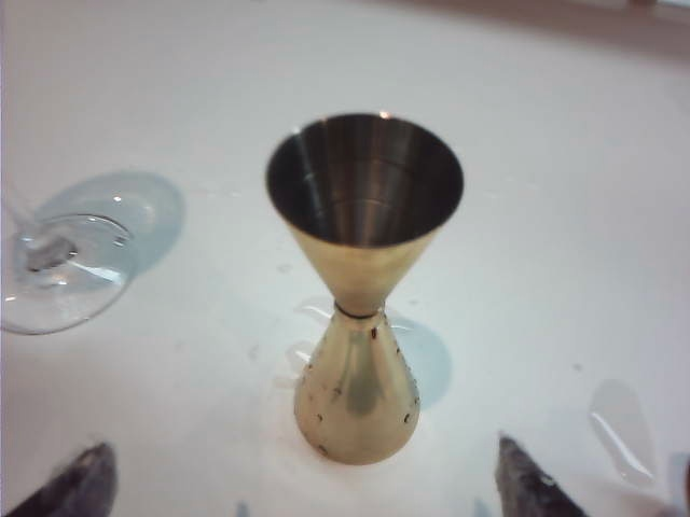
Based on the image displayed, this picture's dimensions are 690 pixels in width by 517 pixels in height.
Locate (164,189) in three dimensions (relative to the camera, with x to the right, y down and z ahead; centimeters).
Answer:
(-10.8, -3.9, 28.5)

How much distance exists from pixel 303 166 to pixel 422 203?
29mm

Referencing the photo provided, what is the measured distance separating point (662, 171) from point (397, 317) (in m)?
0.196

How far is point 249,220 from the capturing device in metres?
0.270

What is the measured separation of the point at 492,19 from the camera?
42.0cm

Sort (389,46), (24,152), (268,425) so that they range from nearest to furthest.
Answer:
(268,425)
(24,152)
(389,46)

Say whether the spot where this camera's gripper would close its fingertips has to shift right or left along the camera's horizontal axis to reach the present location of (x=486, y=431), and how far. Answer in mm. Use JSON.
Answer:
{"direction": "right", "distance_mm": 63}

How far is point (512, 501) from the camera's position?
87mm

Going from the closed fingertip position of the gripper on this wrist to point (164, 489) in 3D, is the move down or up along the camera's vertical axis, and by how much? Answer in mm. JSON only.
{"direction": "down", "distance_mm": 49}

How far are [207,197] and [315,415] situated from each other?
0.496ft

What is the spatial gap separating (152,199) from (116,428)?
131 millimetres

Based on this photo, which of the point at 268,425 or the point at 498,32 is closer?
the point at 268,425

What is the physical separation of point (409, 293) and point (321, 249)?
0.143 meters

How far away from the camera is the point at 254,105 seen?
0.339m

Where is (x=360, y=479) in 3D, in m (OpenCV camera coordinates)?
(0.004, 0.084, 0.186)

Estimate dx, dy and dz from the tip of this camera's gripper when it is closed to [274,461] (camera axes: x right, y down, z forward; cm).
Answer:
(-2.1, 4.2, 9.4)

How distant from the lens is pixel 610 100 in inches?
13.59

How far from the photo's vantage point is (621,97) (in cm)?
34.8

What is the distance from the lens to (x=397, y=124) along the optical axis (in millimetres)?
115

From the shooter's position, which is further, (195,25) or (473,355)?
(195,25)

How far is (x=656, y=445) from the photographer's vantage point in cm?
19.5

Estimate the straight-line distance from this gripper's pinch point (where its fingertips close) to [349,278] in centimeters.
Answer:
3.8

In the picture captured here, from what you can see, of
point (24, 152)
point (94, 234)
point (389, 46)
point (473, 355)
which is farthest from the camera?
point (389, 46)

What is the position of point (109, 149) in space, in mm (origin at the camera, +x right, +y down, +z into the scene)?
(-150, -67, 306)

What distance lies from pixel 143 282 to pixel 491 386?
17.0cm

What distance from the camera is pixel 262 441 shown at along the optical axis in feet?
0.637

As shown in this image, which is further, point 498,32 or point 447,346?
point 498,32
